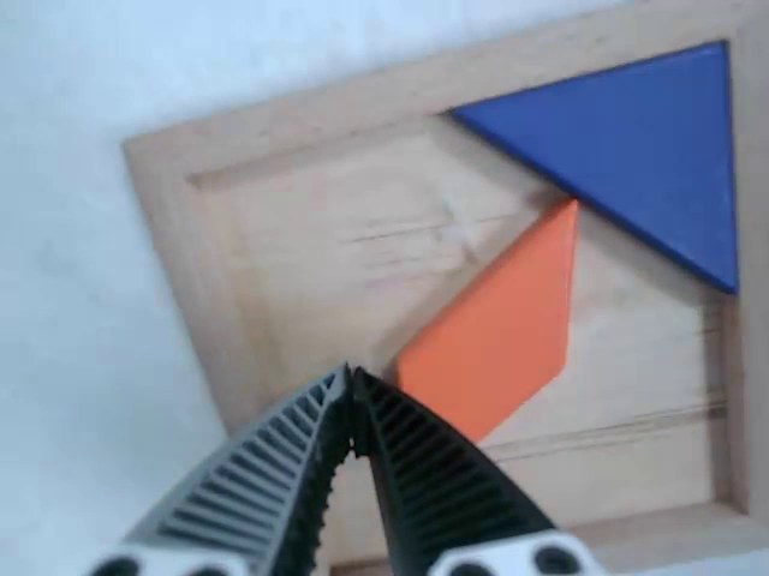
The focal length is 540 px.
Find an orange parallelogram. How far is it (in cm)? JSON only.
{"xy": [493, 337], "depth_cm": 11.6}
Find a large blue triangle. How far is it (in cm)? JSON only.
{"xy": [637, 157], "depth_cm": 10.3}
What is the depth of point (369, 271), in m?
0.114
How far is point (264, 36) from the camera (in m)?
0.103
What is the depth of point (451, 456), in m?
0.096
